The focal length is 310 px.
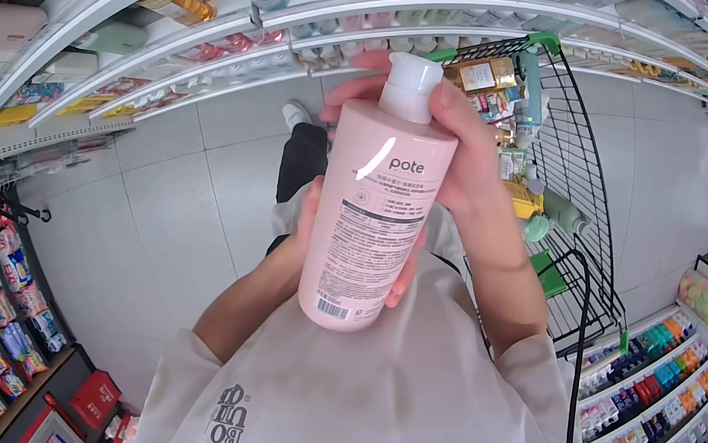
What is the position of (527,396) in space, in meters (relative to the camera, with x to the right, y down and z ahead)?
(0.174, 0.170, 0.234)

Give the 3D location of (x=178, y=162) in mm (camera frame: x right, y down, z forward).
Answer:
(-888, -306, 1379)

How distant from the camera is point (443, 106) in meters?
0.165

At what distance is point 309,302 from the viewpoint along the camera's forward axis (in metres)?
0.251

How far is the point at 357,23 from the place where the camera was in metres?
0.731

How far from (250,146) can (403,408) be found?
55.22 inches

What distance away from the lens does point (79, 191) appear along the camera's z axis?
150.8cm

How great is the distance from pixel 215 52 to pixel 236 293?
2.639 feet

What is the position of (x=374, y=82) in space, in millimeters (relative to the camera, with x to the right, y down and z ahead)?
(15, -95, 197)

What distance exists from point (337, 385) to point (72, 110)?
1.210 metres

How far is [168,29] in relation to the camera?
47.8 cm

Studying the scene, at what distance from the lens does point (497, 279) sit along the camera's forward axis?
0.291 metres

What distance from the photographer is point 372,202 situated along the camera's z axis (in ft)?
0.609

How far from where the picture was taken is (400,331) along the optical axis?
0.839 ft

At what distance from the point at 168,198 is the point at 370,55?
49.00 inches

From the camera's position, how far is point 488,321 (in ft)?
1.105
